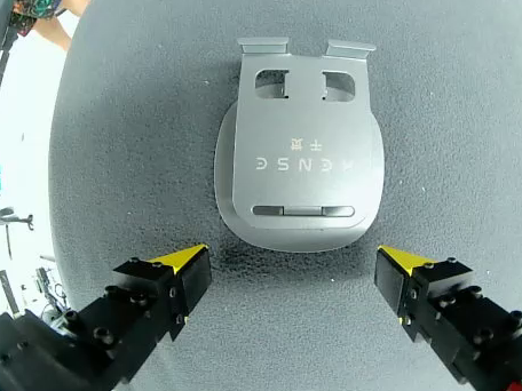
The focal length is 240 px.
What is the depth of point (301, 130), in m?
0.100
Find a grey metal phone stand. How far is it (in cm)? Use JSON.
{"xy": [294, 164], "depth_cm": 9.8}
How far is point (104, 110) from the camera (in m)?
0.117
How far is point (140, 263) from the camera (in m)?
0.068
